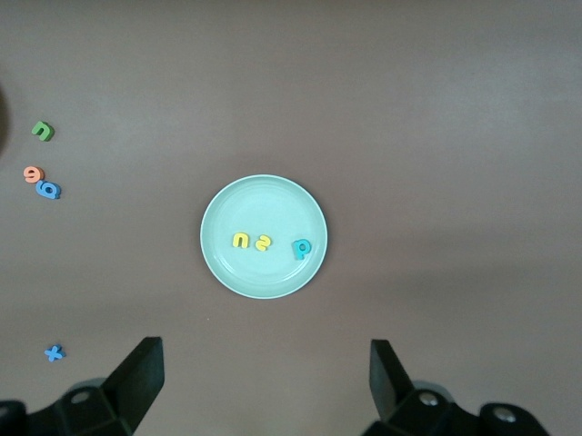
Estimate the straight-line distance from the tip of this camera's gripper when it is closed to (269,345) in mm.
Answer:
472

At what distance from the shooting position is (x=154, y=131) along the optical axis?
0.550 metres

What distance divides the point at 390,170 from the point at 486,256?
0.220 meters

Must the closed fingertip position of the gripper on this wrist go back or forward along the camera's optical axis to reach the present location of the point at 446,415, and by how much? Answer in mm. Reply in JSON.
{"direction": "back", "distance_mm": 66}

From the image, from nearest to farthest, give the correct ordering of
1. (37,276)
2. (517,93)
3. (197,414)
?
(517,93) → (37,276) → (197,414)

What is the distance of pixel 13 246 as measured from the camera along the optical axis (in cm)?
57.7

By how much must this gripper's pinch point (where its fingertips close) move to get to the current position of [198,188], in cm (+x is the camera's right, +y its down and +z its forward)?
(-14.1, -10.9, 40.0)

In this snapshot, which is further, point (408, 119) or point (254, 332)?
point (254, 332)

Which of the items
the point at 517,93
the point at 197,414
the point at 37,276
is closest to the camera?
the point at 517,93

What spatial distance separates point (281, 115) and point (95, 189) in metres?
0.322

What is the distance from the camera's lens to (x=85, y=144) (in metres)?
0.552

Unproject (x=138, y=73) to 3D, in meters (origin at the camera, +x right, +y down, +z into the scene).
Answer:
(-0.237, -0.225, 0.536)

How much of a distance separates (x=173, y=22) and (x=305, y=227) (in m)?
0.371

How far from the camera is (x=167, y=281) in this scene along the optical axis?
0.588 meters

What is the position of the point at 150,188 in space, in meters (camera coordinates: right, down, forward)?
(-0.229, -0.050, 0.564)

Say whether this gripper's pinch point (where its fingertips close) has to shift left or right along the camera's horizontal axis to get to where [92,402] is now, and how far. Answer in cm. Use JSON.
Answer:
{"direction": "left", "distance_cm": 4.9}

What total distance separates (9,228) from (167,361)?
342mm

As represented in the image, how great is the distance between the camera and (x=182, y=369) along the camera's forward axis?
614 millimetres

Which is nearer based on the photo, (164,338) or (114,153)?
(114,153)

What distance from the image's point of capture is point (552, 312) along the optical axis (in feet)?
1.971

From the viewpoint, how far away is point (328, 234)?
577 millimetres

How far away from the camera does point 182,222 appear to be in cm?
57.3

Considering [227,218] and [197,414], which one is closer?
[227,218]

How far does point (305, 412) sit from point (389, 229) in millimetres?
363

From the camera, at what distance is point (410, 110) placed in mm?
547

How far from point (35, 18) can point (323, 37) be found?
0.431 meters

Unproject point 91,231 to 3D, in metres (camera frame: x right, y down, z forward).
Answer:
(-0.332, 0.019, 0.574)
